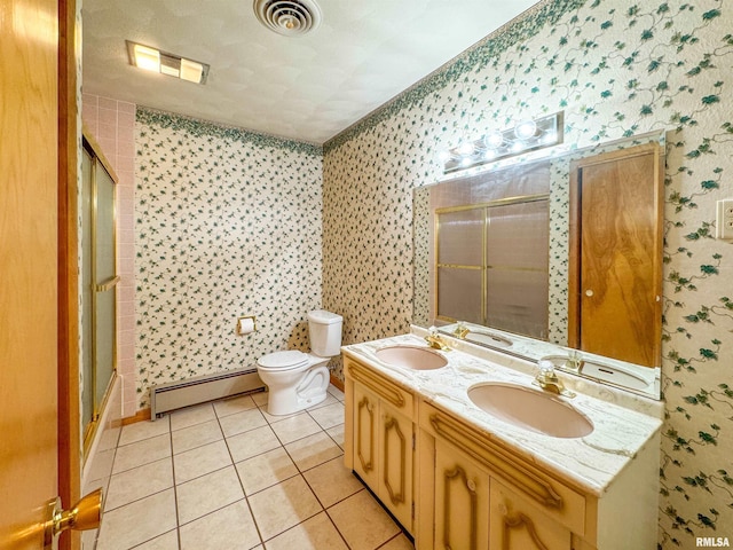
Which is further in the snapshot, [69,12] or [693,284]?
[693,284]

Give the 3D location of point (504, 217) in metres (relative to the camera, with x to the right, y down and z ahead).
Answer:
(0.74, -0.31, 1.67)

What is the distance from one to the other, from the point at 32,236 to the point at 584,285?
5.58 ft

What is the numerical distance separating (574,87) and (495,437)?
1480 mm

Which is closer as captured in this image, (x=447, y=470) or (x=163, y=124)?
(x=447, y=470)

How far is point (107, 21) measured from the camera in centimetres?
156

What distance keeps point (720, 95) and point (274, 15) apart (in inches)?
71.0

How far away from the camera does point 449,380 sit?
4.71 feet

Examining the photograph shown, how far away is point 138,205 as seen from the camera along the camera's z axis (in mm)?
2465

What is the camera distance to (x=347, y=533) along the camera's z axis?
1.55 metres

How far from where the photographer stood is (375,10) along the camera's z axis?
148 cm

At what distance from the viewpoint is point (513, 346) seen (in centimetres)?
162

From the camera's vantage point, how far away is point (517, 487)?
0.97m

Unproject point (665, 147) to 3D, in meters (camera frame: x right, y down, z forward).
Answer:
(1.08, -0.46, 1.12)

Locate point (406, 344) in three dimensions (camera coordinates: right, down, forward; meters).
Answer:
(0.25, 0.44, 1.96)

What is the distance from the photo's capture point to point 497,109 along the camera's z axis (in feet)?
5.46

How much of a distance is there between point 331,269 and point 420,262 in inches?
50.0

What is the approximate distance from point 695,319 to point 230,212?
3.05 meters

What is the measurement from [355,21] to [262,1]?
0.44 metres

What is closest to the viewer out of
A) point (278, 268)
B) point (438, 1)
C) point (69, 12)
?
point (69, 12)

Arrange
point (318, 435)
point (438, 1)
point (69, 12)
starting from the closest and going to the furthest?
1. point (69, 12)
2. point (438, 1)
3. point (318, 435)

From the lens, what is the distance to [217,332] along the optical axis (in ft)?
9.30
